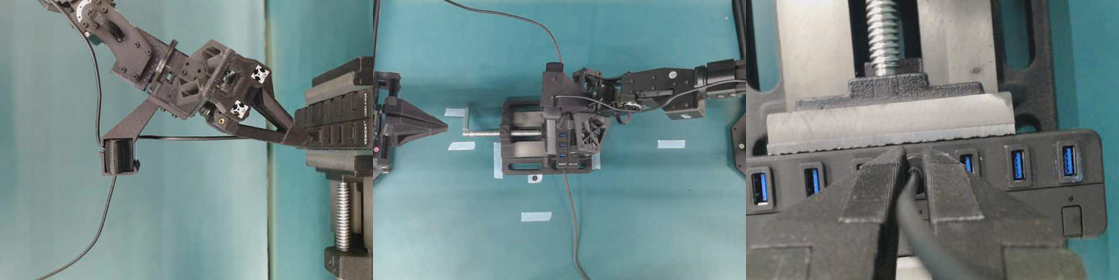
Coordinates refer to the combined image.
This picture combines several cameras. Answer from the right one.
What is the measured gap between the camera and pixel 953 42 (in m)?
0.21

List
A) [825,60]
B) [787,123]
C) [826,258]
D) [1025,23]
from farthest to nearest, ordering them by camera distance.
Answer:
[1025,23]
[825,60]
[787,123]
[826,258]

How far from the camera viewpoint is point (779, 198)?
184 millimetres

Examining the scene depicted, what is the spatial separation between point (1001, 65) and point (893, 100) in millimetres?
67

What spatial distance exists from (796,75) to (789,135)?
0.119 ft

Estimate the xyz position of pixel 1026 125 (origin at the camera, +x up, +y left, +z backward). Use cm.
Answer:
(0.8, -4.9, -23.7)

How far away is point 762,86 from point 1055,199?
6.23 inches

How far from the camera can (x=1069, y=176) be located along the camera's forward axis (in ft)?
0.62

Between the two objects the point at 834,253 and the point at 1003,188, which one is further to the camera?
the point at 1003,188

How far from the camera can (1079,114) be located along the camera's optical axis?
0.24 meters

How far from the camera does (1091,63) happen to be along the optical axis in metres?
0.24

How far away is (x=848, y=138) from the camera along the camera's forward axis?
7.34 inches

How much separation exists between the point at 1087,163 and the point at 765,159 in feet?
0.43

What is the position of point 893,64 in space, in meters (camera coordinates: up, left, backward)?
(0.033, 0.017, -0.197)

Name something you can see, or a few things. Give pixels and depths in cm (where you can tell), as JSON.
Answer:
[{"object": "fixed hub", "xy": [1081, 188], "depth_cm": 18.9}, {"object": "USB", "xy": [916, 177]}]

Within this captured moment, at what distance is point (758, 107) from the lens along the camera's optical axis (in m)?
0.23

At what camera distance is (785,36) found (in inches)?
8.22
